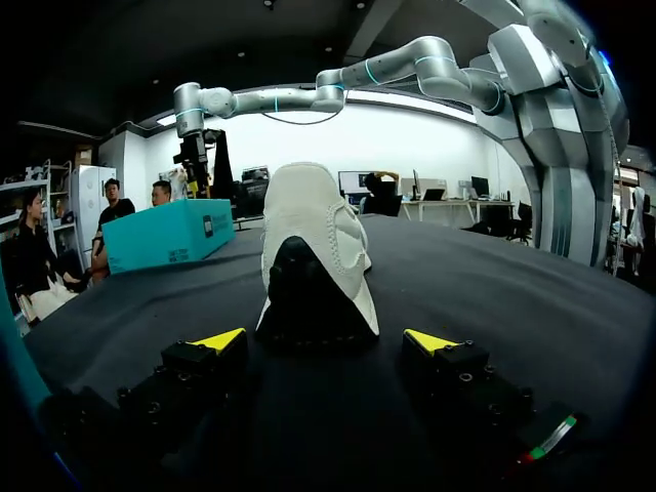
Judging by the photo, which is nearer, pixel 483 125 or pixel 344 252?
pixel 344 252

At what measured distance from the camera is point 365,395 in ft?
0.307

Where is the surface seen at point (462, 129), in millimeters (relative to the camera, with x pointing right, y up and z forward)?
(2847, 2536, 3328)

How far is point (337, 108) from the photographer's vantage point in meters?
0.634

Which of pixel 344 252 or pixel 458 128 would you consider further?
pixel 458 128

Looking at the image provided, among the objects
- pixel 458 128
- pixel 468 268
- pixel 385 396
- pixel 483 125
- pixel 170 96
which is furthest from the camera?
pixel 458 128

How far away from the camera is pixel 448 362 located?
0.062 metres

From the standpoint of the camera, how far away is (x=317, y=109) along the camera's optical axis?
64.2cm

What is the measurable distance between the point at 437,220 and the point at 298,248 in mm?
4279

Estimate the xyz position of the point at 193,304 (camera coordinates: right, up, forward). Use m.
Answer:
(-0.154, -0.062, 0.212)

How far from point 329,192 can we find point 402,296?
0.129 m

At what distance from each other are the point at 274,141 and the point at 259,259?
3111mm

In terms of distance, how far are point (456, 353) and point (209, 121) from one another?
387.9 cm

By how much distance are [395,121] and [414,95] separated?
2.020ft

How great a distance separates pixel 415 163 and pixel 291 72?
8.369ft

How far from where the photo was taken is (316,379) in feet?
0.358

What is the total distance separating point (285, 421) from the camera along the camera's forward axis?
79 millimetres

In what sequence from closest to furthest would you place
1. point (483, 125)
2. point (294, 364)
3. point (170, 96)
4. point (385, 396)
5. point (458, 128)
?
point (385, 396) < point (294, 364) < point (483, 125) < point (170, 96) < point (458, 128)

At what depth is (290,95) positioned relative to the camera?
597mm

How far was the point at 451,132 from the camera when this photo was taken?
3.309m

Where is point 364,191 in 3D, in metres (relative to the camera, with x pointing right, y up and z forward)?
(0.586, 0.924, 3.217)

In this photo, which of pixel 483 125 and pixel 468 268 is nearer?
pixel 468 268

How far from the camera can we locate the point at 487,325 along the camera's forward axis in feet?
0.410
